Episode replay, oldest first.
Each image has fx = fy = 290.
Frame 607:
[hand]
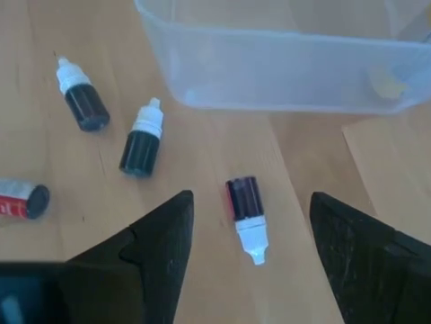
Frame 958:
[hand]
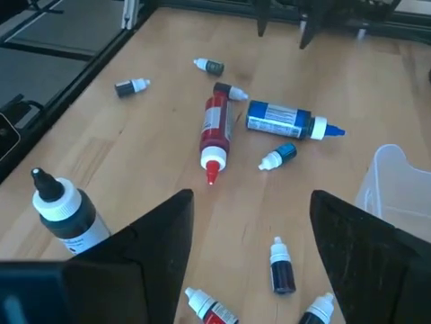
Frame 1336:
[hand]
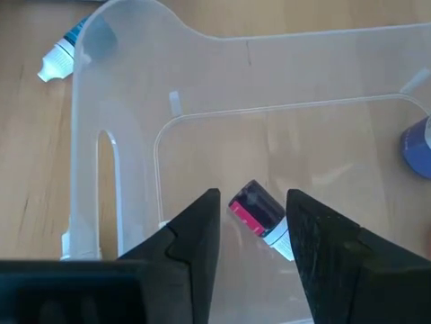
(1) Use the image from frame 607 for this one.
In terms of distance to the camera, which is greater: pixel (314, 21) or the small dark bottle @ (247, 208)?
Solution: Pixel (314, 21).
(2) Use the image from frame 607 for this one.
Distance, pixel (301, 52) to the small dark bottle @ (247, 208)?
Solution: 3.4 inches.
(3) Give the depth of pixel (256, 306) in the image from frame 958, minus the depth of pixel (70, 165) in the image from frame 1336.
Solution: 3.0 inches.
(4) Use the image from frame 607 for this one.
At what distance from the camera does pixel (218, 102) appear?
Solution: 7.6 inches.
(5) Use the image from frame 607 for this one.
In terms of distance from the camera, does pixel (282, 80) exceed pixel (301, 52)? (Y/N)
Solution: Y.
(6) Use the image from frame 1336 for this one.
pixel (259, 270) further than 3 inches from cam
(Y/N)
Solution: Y.
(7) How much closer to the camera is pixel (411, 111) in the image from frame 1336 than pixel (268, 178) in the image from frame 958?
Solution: 5.7 inches.
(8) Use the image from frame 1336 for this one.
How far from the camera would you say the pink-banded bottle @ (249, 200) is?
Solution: 5.6 inches.
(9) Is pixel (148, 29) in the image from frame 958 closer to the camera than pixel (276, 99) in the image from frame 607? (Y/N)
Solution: N.
